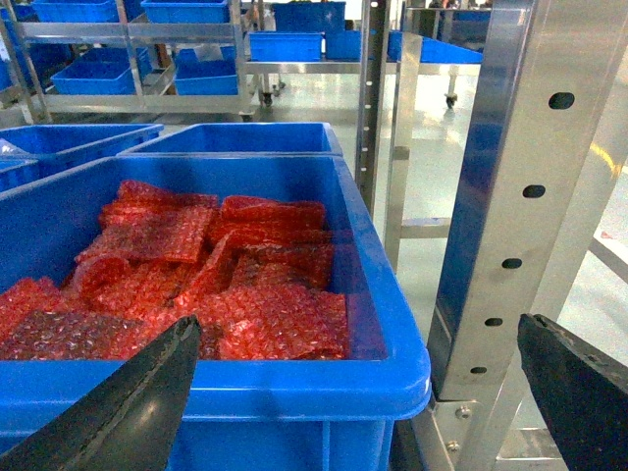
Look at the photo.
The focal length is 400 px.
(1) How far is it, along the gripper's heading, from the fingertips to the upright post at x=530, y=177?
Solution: I'd say 131 mm.
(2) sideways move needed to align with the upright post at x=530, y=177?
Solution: It's 104 mm right.
